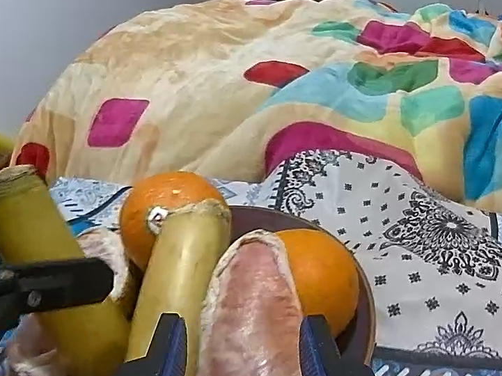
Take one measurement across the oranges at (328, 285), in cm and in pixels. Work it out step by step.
Actual size ≈ 4.7 cm
Edge pixels: (308, 229), (345, 329)
Size in pixels = √((345 − 308)² + (329 − 229)²) = 107 px
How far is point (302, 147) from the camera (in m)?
0.381
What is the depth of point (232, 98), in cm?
51.6
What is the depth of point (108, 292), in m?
0.160
